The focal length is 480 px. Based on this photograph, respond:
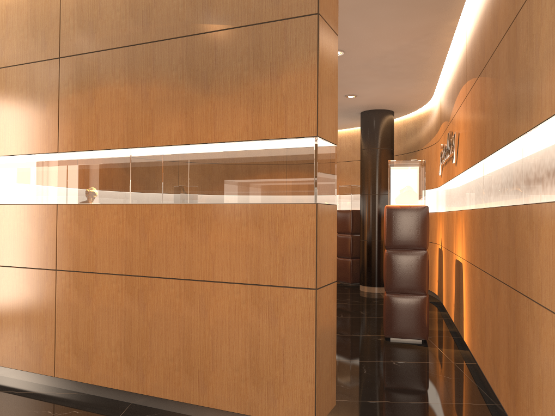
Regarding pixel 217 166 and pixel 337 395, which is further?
pixel 337 395

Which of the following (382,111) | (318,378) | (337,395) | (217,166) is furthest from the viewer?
(382,111)

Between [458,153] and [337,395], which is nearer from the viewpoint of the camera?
[337,395]

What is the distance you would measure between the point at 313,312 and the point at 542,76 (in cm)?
176

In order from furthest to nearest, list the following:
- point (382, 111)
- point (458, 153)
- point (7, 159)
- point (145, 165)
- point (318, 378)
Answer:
point (382, 111) → point (458, 153) → point (7, 159) → point (145, 165) → point (318, 378)

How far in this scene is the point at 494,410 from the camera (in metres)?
3.43

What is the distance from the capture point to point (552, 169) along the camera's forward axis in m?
2.29

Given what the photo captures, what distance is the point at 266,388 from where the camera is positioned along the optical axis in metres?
3.02

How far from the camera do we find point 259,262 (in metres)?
3.05

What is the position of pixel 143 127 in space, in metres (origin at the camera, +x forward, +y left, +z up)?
(3.45, 0.96, 0.57)

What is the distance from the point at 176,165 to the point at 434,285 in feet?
19.6

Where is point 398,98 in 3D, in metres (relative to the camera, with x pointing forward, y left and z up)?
(7.90, -1.98, 1.80)

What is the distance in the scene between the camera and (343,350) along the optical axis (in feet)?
16.2

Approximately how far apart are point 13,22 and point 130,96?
4.74ft

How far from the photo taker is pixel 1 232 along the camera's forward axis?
4028mm

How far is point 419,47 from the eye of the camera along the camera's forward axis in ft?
18.1

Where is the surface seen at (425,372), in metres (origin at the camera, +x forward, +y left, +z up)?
(4.27, -1.30, -1.45)

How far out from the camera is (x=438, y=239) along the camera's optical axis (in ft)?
25.5

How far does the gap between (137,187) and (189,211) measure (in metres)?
0.48

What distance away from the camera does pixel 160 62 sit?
3.40 metres

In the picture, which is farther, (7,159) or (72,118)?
(7,159)

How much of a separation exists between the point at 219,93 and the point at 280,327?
61.5 inches

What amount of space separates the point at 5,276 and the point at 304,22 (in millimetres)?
3142
